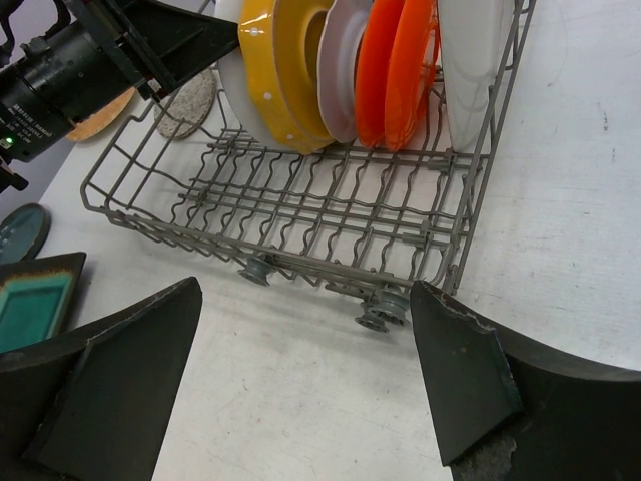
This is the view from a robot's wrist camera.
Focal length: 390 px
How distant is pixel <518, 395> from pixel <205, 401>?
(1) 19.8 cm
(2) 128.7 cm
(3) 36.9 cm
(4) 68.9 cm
3
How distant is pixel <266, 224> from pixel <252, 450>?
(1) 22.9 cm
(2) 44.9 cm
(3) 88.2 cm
1
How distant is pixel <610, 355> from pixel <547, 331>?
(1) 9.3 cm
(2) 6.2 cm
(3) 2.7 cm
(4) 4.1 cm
4
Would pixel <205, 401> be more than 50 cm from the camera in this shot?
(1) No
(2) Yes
1
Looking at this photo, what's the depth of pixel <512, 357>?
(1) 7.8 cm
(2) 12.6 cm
1
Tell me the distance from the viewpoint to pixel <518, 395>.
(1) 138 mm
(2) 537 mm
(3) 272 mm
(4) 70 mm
4
